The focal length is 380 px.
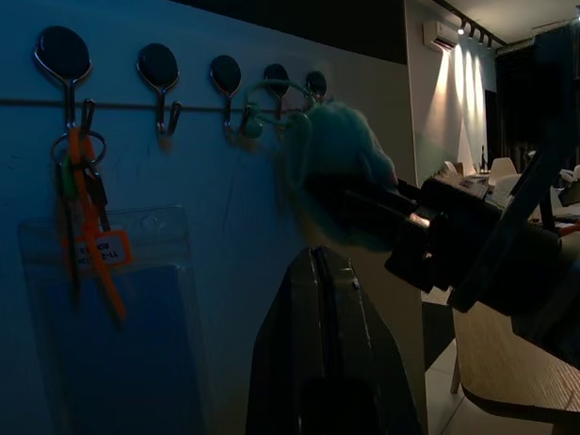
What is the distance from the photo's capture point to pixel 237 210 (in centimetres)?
22.7

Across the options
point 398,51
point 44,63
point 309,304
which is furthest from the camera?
point 398,51

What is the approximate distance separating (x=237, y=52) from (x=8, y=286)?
0.552 ft

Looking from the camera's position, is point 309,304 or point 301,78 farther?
point 301,78

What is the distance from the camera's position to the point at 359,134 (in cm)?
21.3

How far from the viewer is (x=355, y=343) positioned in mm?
72

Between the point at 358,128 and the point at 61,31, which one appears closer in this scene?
the point at 61,31

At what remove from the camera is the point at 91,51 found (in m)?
0.16

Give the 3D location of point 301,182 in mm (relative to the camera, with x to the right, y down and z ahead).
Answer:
(7, -21, 226)

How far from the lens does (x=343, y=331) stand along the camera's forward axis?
0.244 feet

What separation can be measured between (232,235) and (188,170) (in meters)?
0.05

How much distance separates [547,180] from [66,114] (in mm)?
195

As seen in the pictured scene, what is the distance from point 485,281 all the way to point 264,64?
179mm

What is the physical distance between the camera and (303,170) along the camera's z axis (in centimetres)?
22.3

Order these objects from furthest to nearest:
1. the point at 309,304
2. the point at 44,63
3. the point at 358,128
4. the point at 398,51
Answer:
the point at 398,51
the point at 358,128
the point at 44,63
the point at 309,304

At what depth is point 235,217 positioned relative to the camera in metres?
0.23

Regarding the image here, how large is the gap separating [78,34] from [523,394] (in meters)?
0.56

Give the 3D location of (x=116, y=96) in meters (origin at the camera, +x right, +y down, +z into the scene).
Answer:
(-0.078, -0.054, 0.167)

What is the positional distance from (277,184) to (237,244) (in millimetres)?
51

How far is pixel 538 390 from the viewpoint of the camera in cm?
45.8

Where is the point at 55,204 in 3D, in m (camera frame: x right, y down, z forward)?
(-0.093, -0.005, 0.148)

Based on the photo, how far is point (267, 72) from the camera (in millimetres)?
243
